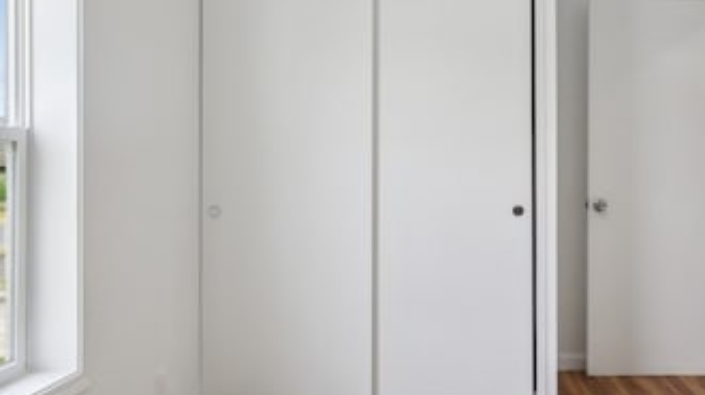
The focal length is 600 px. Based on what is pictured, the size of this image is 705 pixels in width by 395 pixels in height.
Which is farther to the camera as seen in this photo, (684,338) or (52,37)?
(684,338)

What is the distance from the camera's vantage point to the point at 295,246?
2.81 meters

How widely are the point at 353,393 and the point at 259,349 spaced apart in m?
0.47

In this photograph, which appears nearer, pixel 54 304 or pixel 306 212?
pixel 54 304

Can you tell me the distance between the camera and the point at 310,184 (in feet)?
9.12

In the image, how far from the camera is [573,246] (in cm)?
316

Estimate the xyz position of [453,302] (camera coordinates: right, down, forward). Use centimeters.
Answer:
(48, 48, 272)

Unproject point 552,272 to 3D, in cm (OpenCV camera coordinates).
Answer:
(91, 34, 258)

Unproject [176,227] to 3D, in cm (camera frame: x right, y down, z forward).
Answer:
(-69, 11, 268)

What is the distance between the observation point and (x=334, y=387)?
2817 millimetres

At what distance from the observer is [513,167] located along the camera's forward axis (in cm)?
263

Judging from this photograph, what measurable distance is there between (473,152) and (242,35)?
1.16 meters

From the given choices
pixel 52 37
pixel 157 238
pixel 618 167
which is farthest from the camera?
pixel 618 167

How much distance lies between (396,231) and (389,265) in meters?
0.16

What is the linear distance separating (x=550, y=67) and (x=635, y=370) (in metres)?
1.72

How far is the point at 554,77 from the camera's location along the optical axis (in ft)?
8.26

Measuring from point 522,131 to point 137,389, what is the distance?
5.97ft

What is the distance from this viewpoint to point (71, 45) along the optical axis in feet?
6.65

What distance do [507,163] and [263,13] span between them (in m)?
1.29

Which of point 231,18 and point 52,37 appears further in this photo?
point 231,18

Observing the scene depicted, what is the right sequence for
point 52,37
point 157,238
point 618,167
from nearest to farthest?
point 52,37
point 157,238
point 618,167

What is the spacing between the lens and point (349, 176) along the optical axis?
2741 mm

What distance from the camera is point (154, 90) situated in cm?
249
